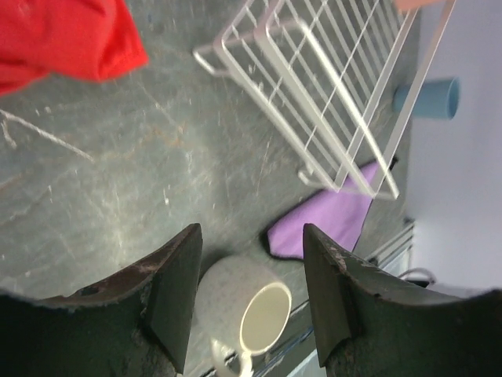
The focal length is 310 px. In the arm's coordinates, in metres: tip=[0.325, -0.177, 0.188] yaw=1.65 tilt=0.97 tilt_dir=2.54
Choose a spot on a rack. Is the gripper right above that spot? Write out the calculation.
Rack: at (281, 62)
Where the gripper would land: (119, 184)
Offset right in the image ≈ 0.093 m
Offset up in the image ≈ 0.100 m
Image right, in the arm's axes = (cos(yaw), sin(yaw)) = (cos(1.65), sin(1.65)) = (-0.079, 0.997)
Image up, in the arm's axes = (-sin(yaw), cos(yaw)) = (-0.997, -0.079)
Move = offset right · image right + offset up · image up = 0.093 · (-0.079, 0.997) + 0.100 · (-0.997, -0.079) = (-0.107, 0.085) m
Goal = tip + move = (0.325, -0.177) + (-0.107, 0.085) = (0.218, -0.092) m
Distance to move = √((-0.107)² + 0.085²) = 0.137 m
Lined up (within 0.02 m)? 0.137 ≥ 0.02, so no
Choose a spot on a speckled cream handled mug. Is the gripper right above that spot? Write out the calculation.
Speckled cream handled mug: at (243, 301)
Where the gripper would land: (119, 184)
Offset right in the image ≈ 0.081 m
Offset up in the image ≈ -0.116 m
Image right, in the arm's axes = (cos(yaw), sin(yaw)) = (cos(1.65), sin(1.65)) = (-0.079, 0.997)
Image up, in the arm's axes = (-sin(yaw), cos(yaw)) = (-0.997, -0.079)
Move = offset right · image right + offset up · image up = 0.081 · (-0.079, 0.997) + (-0.116) · (-0.997, -0.079) = (0.109, 0.090) m
Goal = tip + move = (0.325, -0.177) + (0.109, 0.090) = (0.434, -0.087) m
Distance to move = √(0.109² + 0.090²) = 0.141 m
Lined up (within 0.02 m)? 0.141 ≥ 0.02, so no
